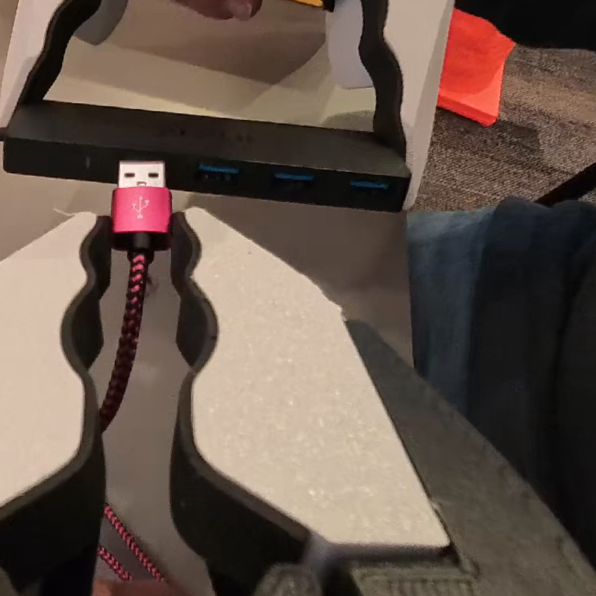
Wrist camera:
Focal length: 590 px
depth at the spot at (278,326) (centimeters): 9
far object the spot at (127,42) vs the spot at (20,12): spot at (127,42)
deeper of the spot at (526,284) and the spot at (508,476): spot at (526,284)
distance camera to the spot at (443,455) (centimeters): 8
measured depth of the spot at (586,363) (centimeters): 32
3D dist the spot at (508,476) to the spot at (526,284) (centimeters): 32
